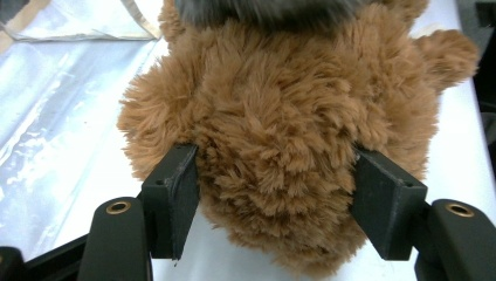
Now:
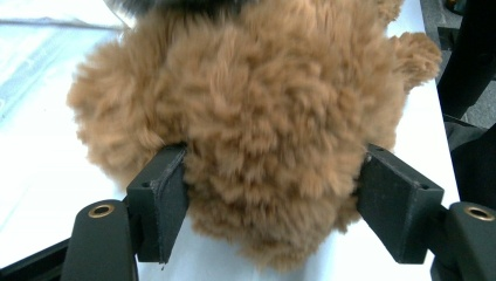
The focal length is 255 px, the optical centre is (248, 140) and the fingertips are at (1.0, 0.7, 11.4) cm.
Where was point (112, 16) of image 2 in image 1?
[139, 29]
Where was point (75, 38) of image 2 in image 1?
[107, 51]
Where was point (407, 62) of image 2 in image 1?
[438, 63]
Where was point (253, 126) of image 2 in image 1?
[289, 144]
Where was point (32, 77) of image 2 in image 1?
[73, 91]
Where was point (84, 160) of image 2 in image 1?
[129, 176]
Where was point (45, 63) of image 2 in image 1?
[83, 77]
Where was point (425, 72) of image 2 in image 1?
[459, 72]
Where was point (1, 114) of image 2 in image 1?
[49, 127]
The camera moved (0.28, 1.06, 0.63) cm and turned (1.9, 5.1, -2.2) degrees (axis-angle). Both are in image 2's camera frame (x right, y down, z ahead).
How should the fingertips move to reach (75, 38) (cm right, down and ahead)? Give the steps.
Match in image 1: (107, 51)
Lens distortion: small
Corrected for the turn = (107, 51) rotated by (-1.9, -5.1, 2.2) degrees = (81, 50)
Parallax in y = 50 − 38 = 12 px
Pixels from centre = 50 − 140 = -90 px
Depth = (focal length × move down − pixels from centre × move ahead) / parallax = (255 × 1.06 − (-90) × 0.63) / 12 = (270.3 − (-56.7)) / 12 = 327 / 12 = 27.2 cm
Right of the camera ≈ -18.7 cm
Down from the camera ≈ -11.1 cm
From the fingertips = (right, down, depth) − fingertips = (-18.7, -11.1, 27.2) − (1.0, 0.7, 11.4) = (-19.7, -11.8, 15.8) cm
If I closed now, would that point be between the fingertips? no
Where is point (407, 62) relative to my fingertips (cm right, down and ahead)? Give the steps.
Match in image 1: (438, 63)
Lens distortion: small
Corrected for the turn = (438, 63) rotated by (-1.9, -5.1, 2.2) degrees = (406, 83)
Parallax in y = 83 − 62 = 21 px
Pixels from centre = 83 − 140 = -57 px
Depth = (focal length × move down − pixels from centre × move ahead) / parallax = (255 × 1.06 − (-57) × 0.63) / 21 = (270.3 − (-35.91)) / 21 = 306.21 / 21 = 14.6 cm
Right of the camera = (x − centre x) × depth / focal length = (407 − 248) × 14.6 / 255 = 9.1 cm
Down from the camera = (y − centre y) × depth / focal length = (62 − 140) × 14.6 / 255 = -4.5 cm
From the fingertips = (right, down, depth) − fingertips = (9.1, -4.5, 14.6) − (1.0, 0.7, 11.4) = (8.1, -5.2, 3.2) cm
If I closed now, would that point be between the fingertips? no
